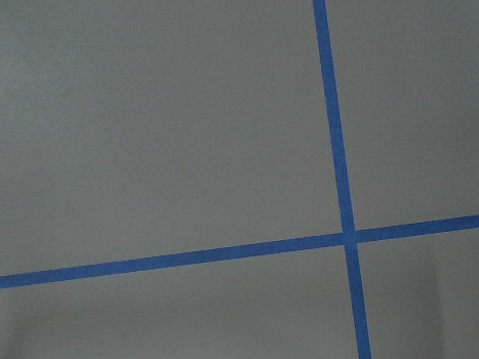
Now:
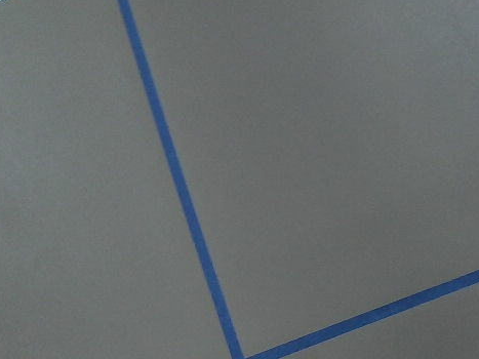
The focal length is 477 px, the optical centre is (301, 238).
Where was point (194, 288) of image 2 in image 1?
[318, 146]
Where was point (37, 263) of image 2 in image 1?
[154, 79]
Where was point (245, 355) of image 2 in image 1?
[357, 227]
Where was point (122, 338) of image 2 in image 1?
[231, 181]
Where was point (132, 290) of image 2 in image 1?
[252, 133]
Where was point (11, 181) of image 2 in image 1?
out of view
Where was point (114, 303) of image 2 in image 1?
[229, 141]
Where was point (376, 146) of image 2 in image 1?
out of view
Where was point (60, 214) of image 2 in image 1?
[187, 32]
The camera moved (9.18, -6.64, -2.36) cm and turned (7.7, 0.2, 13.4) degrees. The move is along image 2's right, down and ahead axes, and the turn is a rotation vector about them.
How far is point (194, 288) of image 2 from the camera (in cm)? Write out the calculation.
Same point in image 1: (318, 146)
Lens distortion: small
Without the rotation = (318, 146) rotated by (-7.7, -0.2, -13.4) degrees = (302, 209)
Disparity in x = 302 − 194 = 108 px
Pixels from centre = 302 − 301 = 1 px
Depth = (focal length × move right − pixels from centre × move ahead) / disparity = (477 × 9.18 − 1 × (-2.36)) / 108 = (4378.86 − (-2.36)) / 108 = 4381.22 / 108 = 40.6 cm
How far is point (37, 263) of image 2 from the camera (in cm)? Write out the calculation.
Same point in image 1: (154, 79)
Lens distortion: small
Without the rotation = (154, 79) rotated by (-7.7, -0.2, -13.4) degrees = (132, 184)
Disparity in x = 132 − 37 = 95 px
Pixels from centre = 132 − 301 = -169 px
Depth = (focal length × move right − pixels from centre × move ahead) / disparity = (477 × 9.18 − (-169) × (-2.36)) / 95 = (4378.86 − 398.84) / 95 = 3980.02 / 95 = 41.9 cm
